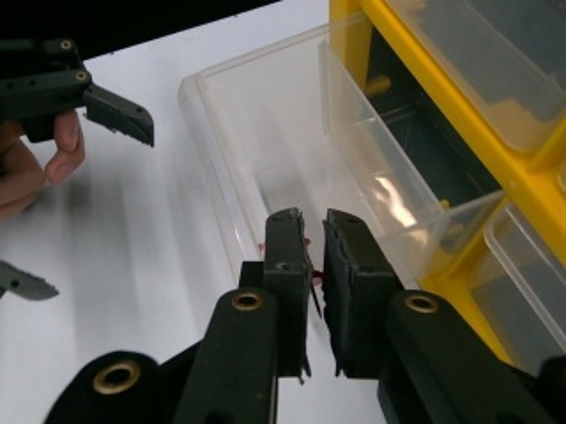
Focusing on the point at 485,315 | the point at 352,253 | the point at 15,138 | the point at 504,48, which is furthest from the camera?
the point at 15,138

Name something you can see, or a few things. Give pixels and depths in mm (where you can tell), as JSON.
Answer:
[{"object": "thin red pin", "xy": [315, 281]}, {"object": "white table", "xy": [121, 239], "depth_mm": 266}, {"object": "clear drawer", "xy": [271, 151]}, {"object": "yellow organizer", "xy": [464, 133], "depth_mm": 146}]

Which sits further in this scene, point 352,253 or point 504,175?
point 504,175

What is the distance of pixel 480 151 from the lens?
0.461ft

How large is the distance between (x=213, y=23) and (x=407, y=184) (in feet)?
0.977

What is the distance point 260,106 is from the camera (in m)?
0.222

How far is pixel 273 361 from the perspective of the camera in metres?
0.056

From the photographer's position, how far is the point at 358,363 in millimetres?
78

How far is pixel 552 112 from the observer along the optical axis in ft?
0.355

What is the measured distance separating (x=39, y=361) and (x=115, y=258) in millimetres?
75

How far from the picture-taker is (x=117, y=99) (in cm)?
20.4

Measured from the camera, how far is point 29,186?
0.782 feet

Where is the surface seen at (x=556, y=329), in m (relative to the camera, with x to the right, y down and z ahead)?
(0.086, 0.037, 0.123)

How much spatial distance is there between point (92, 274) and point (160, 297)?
0.053m

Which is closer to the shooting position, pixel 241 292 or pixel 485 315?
pixel 241 292

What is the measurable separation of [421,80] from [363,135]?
44mm

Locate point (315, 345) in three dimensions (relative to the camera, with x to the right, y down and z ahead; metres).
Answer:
(0.018, 0.076, 0.218)

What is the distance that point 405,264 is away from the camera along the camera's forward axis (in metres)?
0.175
